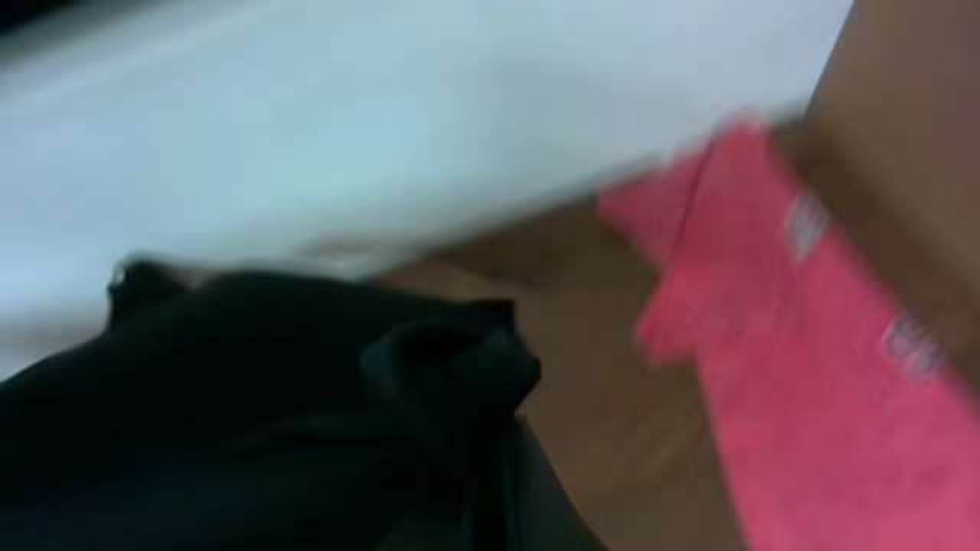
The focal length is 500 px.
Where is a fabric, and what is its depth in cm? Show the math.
Position in the image: (842, 410)
Edge pixels: (711, 413), (901, 310)
Size in pixels = √((901 - 711)² + (413 - 310)²) = 216 px
Physical size ≈ 21.2 cm
Depth = focal length · physical size / size in pixels = 500 · 21.2 / 216 = 49.1 cm
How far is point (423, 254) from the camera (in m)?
0.662
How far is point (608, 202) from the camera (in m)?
0.624
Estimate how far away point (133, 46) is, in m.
0.360
